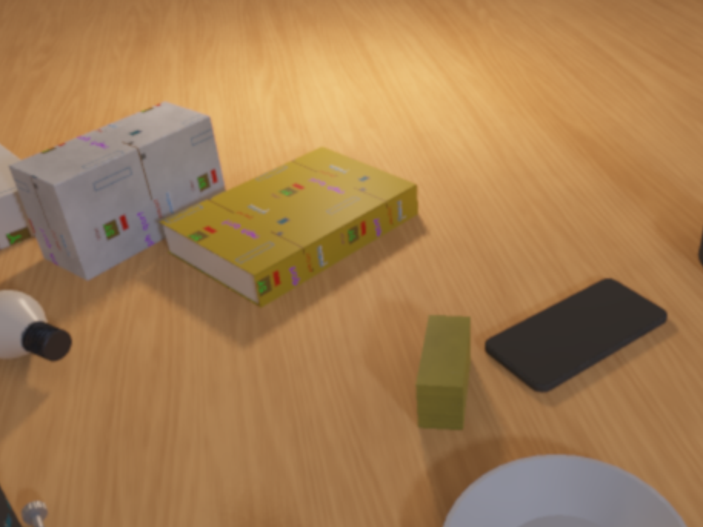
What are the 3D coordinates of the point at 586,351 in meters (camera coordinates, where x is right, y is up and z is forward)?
(0.183, -0.068, 0.587)

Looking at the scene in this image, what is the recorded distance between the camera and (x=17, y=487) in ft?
1.79

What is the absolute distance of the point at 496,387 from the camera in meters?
0.58

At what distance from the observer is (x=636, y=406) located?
21.43 inches

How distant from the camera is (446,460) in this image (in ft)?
1.72

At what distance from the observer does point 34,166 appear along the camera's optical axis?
0.72 metres

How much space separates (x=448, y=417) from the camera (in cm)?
53.9

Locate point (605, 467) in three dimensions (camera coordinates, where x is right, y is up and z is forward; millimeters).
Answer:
(160, -129, 473)

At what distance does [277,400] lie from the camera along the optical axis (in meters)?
0.59

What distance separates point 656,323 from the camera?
60.8cm

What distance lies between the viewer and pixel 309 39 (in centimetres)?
127.6
